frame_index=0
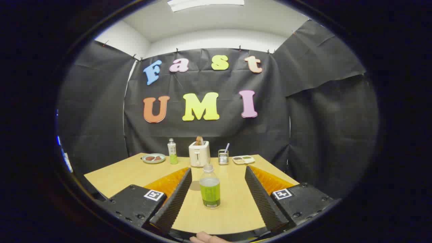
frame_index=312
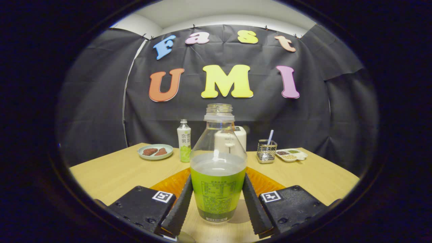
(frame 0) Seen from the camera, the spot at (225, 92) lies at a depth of 101.3 cm.
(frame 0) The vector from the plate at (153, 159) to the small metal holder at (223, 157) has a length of 55.4 cm.
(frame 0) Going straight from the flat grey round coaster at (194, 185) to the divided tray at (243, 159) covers 44.2 cm.
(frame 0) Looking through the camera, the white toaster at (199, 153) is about 66.5 cm away.
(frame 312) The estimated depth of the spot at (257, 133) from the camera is 66.7 cm.
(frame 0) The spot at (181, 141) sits 96.3 cm from the camera.
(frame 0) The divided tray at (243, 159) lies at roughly 75.0 cm from the camera.
